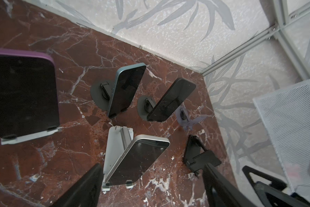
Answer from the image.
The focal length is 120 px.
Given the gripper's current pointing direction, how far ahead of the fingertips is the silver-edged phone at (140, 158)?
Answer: 3.3 in
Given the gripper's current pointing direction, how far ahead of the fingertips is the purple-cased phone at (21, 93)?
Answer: 2.8 in
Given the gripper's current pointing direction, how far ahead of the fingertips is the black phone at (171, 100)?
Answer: 8.4 in
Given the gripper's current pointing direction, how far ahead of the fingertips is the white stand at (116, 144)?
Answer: 5.9 in
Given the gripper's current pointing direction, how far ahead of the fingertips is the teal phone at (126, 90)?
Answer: 7.1 in
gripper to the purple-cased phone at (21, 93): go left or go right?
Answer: Left
